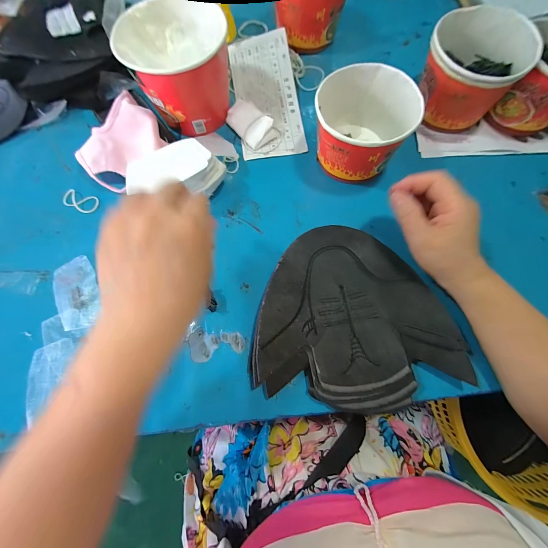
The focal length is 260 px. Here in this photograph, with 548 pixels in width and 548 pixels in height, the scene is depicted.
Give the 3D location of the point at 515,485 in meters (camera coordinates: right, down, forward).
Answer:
(0.658, 0.575, 0.703)

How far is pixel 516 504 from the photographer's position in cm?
60.2

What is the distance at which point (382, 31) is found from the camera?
1.468 ft

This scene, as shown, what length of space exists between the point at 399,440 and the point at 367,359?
156 millimetres

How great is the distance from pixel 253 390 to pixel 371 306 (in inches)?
6.15

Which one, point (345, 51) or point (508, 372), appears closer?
point (508, 372)

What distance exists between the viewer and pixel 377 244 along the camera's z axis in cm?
30.6

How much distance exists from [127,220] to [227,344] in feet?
0.582

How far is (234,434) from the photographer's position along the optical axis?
39.1 centimetres

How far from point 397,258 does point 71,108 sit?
523 millimetres

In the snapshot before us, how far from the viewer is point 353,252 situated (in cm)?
30.1

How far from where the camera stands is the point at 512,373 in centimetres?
25.7

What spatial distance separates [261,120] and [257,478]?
0.464 m

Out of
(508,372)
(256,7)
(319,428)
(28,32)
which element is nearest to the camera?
(508,372)

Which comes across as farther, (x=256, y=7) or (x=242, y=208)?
(x=256, y=7)

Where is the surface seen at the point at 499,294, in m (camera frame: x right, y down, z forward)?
(0.224, 0.020, 0.254)

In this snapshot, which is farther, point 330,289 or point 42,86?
point 42,86

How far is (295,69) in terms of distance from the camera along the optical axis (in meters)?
0.412

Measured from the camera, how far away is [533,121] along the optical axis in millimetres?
343

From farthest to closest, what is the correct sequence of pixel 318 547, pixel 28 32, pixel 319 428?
pixel 28 32
pixel 319 428
pixel 318 547

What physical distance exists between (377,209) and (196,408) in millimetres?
321

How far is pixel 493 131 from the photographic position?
36.5cm

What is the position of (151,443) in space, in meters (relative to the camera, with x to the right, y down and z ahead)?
(-0.381, 0.526, 0.813)
